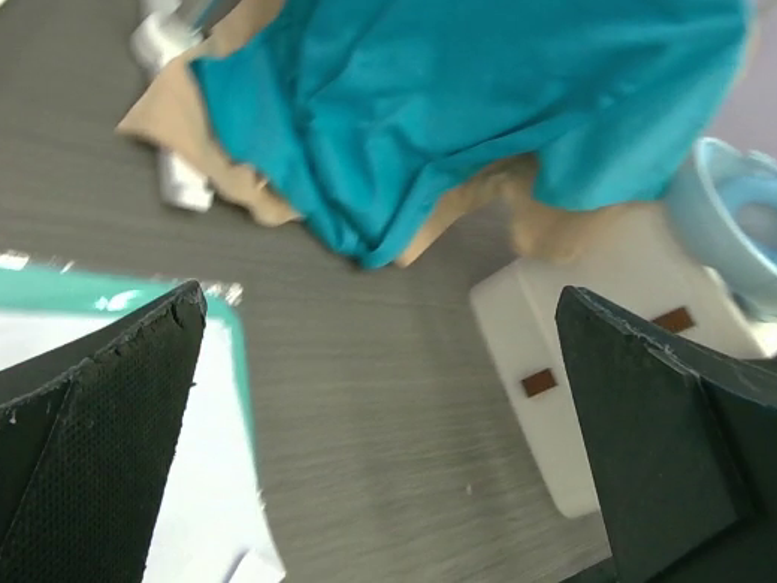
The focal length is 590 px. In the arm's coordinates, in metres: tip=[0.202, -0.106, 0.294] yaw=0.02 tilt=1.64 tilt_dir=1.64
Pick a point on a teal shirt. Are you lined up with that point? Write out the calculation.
Teal shirt: at (463, 29)
Going straight down, the gripper lands at: (39, 555)
Error right in the picture ≈ 0.140 m
Error up in the picture ≈ 0.414 m
Picture right, in the arm's axes = (cos(yaw), sin(yaw)) = (cos(0.02), sin(0.02)) = (1.000, 0.020)
Picture up, in the arm's axes = (-sin(yaw), cos(yaw)) = (-0.020, 1.000)
Move = error right * picture right + error up * picture up = 0.140 * (1.000, 0.020) + 0.414 * (-0.020, 1.000) = (0.132, 0.417) m
New position = tip + move = (0.202, -0.106) + (0.132, 0.417) = (0.334, 0.311) m
Distance to move = sqrt(0.132^2 + 0.417^2) = 0.437 m
Lined up (within 0.02 m)? 0.437 >= 0.02, so no
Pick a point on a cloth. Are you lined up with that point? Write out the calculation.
Cloth: at (168, 118)
Going straight down, the gripper lands at: (39, 555)
Error right in the picture ≈ -0.034 m (as if seen from straight overhead; perspective puts the point's pixel right of the landing spot)
Error up in the picture ≈ 0.318 m
Picture right, in the arm's axes = (cos(yaw), sin(yaw)) = (cos(0.02), sin(0.02)) = (1.000, 0.020)
Picture up, in the arm's axes = (-sin(yaw), cos(yaw)) = (-0.020, 1.000)
Move = error right * picture right + error up * picture up = -0.034 * (1.000, 0.020) + 0.318 * (-0.020, 1.000) = (-0.040, 0.317) m
New position = tip + move = (0.202, -0.106) + (-0.040, 0.317) = (0.162, 0.211) m
Distance to move = sqrt((-0.040)^2 + 0.317^2) = 0.320 m
Lined up (within 0.02 m)? 0.320 >= 0.02, so no
